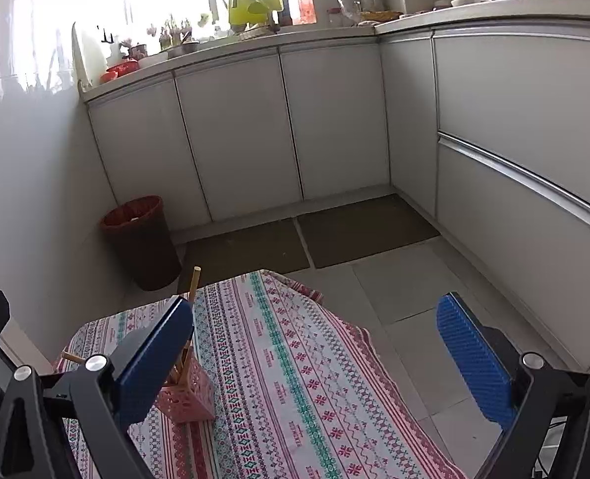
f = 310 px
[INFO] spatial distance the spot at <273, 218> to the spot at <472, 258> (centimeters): 81.5
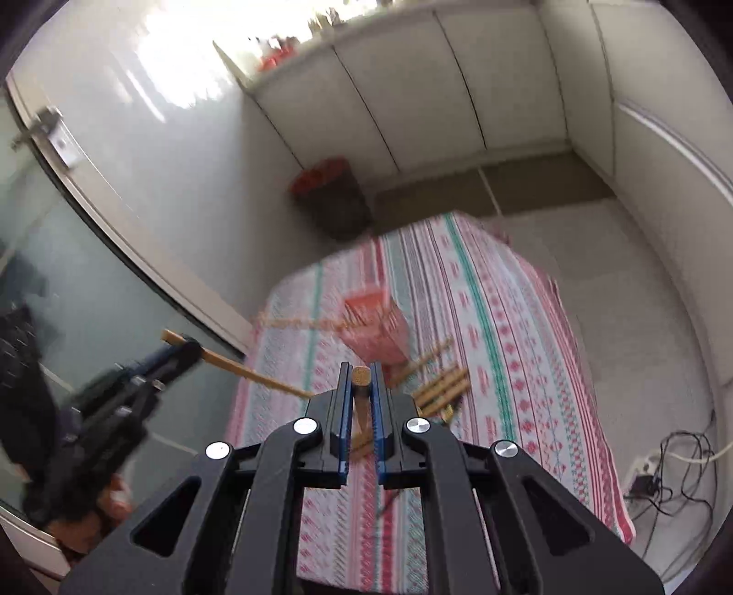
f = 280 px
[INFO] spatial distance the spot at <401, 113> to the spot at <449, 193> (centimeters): 38.1
